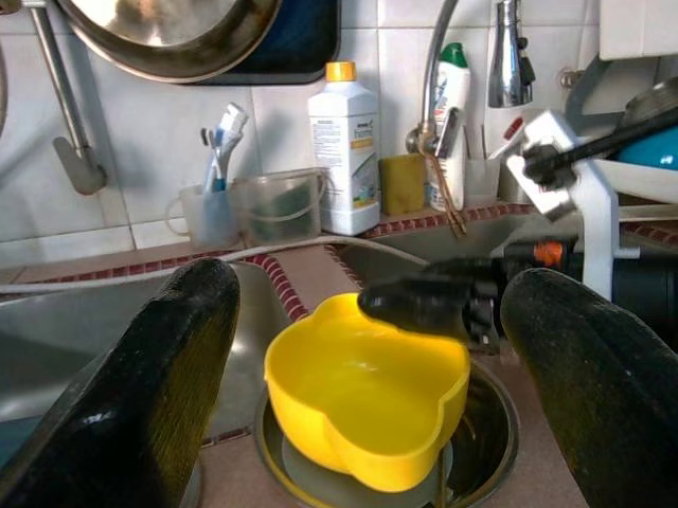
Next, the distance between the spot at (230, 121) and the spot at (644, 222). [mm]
Roughly 571 millimetres in a straight line.
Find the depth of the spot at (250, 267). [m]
Roughly 0.547 metres.
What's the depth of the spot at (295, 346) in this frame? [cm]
25.8 centimetres or so.
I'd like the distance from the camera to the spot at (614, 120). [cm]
73.2 centimetres or so.
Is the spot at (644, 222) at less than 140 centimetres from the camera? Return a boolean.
True
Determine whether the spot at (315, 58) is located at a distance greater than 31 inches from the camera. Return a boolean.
False
